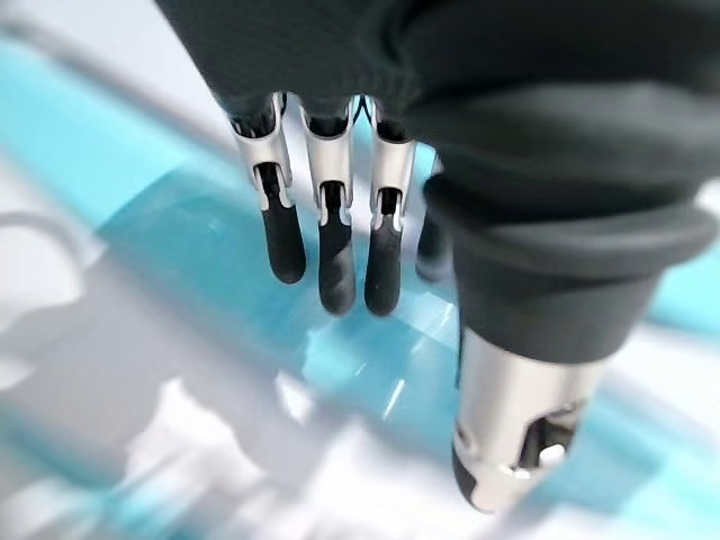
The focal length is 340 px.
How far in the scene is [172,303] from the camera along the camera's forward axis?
0.13m

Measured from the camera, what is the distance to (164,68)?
0.438 ft

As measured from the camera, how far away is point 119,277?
0.13m

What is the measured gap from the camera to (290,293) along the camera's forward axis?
0.13 m

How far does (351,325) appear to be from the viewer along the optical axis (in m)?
0.13

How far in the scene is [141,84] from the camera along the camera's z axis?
0.13 meters

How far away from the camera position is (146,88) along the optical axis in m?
0.13

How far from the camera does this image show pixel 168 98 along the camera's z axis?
0.438 feet
